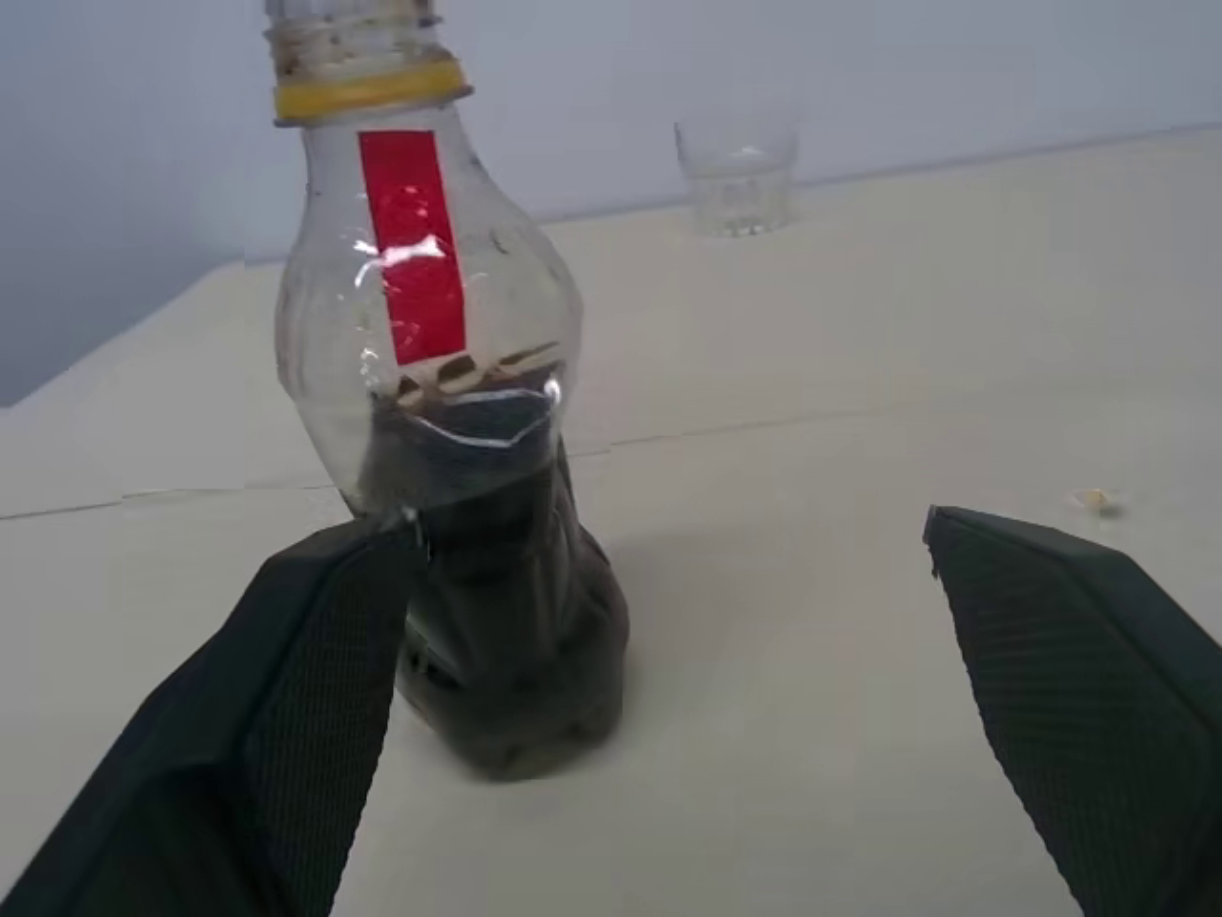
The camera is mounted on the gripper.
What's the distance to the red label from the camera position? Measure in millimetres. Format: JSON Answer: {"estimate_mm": 119}
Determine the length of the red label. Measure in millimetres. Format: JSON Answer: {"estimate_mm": 35}
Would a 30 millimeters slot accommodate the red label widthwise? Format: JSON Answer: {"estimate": true}
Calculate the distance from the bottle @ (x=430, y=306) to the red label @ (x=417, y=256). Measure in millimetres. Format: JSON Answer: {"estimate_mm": 8}
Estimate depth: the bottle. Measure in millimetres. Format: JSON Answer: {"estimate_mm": 119}
